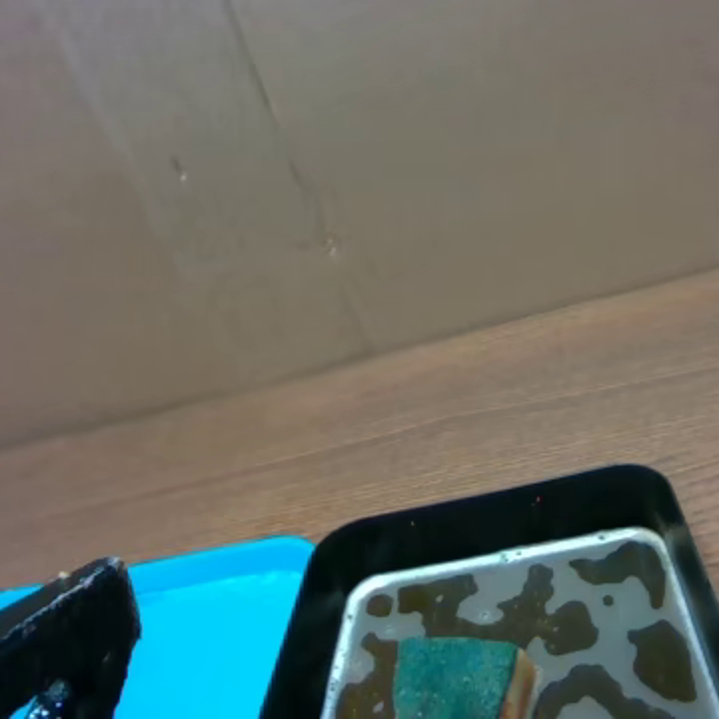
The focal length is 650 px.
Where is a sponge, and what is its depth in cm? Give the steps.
Position in the image: (462, 678)
Opposite edges: (396, 678), (536, 678)
Span in the image = 536 - 396 = 140 px
True span ~ 5.7 cm
Depth = focal length * true span / span in the image = 650 * 5.7 / 140 = 26.5 cm
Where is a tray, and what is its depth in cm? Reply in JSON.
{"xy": [614, 500], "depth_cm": 32.5}
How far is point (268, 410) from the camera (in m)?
0.617
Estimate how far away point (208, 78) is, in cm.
53.3
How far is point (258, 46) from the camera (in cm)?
51.9
